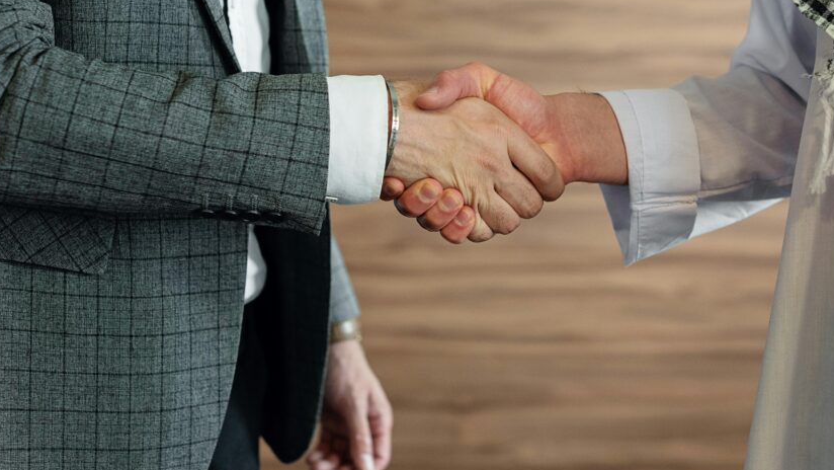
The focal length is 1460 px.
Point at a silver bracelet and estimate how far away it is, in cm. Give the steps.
Pixel: (394, 124)
Endpoints: (387, 171), (394, 85)
Apparent span = √((394 − 387)² + (171 − 85)²) = 86 px
Real span ≈ 5.9 cm
Distance from the camera = focal length × real span / apparent span = 1460 × 5.9 / 86 = 100.2 cm
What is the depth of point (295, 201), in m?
0.927
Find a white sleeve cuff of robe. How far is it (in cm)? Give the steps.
Pixel: (655, 173)
Endpoints: (653, 254), (657, 90)
Apparent span = √((657 − 653)² + (254 − 90)²) = 164 px
Real span ≈ 12.3 cm
Distance from the camera = focal length × real span / apparent span = 1460 × 12.3 / 164 = 109.5 cm
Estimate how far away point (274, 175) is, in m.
0.923
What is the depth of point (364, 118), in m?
0.961
